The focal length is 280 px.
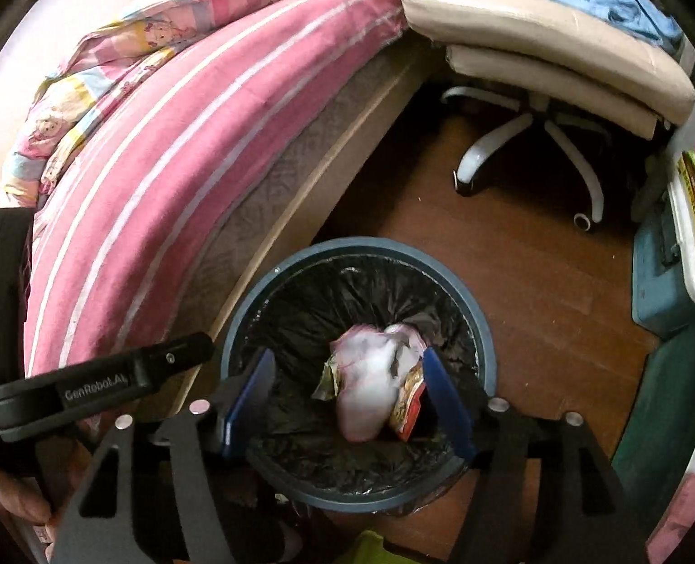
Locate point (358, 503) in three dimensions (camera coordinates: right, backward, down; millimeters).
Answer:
(9, -191, 195)

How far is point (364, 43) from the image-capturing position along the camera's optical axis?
362 millimetres

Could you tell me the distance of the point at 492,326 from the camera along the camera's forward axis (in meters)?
0.500

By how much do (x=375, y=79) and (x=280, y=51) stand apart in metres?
0.233

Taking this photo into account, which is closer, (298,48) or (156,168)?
(156,168)

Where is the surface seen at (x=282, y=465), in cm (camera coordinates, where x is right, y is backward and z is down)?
(-6.6, -23.3, 18.6)

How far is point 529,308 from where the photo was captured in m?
0.486

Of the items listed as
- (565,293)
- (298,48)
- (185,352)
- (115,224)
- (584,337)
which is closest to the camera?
(185,352)

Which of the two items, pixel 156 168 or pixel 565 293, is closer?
pixel 156 168

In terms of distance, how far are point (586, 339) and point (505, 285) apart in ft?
0.750

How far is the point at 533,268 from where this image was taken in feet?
1.674

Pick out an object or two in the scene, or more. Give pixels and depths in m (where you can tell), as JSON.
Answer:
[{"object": "lined trash bin", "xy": [486, 349], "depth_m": 0.215}, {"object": "teal box", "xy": [656, 281]}, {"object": "office chair", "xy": [571, 150], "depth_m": 0.437}, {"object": "brown wooden floor", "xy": [529, 308], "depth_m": 0.486}]

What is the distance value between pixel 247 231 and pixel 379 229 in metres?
0.363

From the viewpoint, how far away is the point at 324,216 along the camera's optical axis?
0.472 meters

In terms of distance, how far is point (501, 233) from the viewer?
560 mm

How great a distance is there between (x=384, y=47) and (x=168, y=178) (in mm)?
469

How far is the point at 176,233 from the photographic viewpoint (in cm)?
26.6

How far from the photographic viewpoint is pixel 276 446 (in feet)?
0.854
